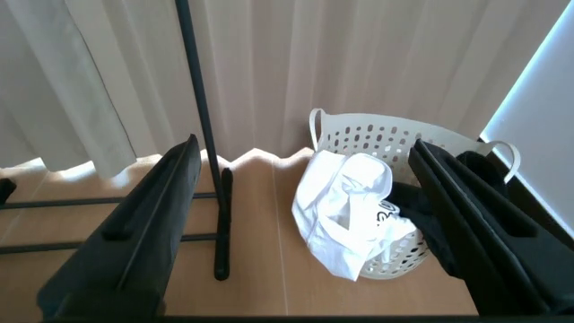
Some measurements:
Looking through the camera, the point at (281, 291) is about 79 centimetres away.
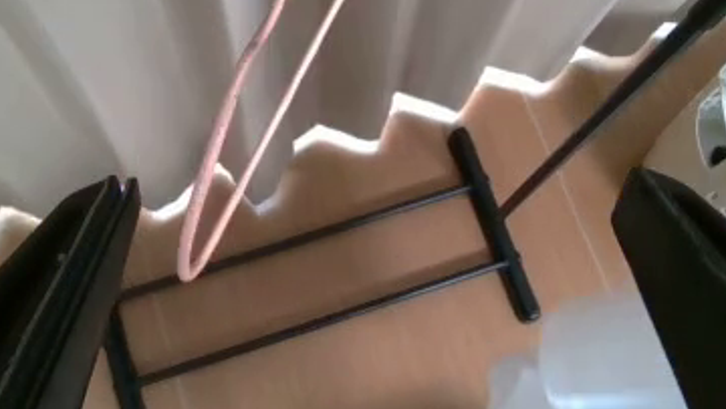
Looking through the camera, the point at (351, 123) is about 126 centimetres away.
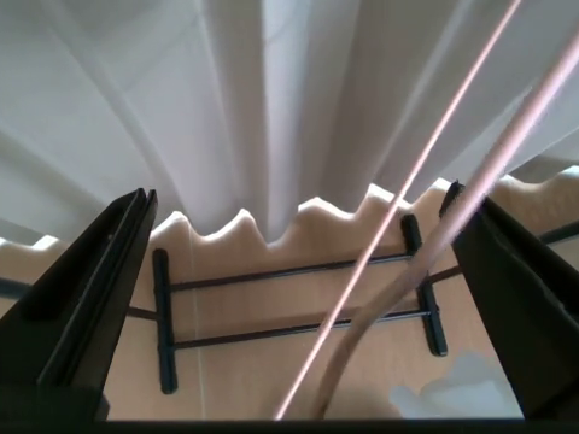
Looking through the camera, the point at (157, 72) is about 50 centimetres away.
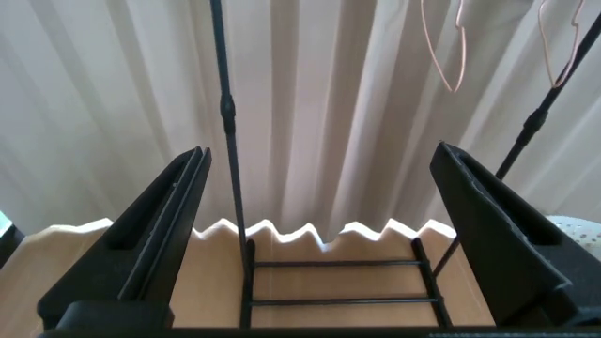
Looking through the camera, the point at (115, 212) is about 132 centimetres away.
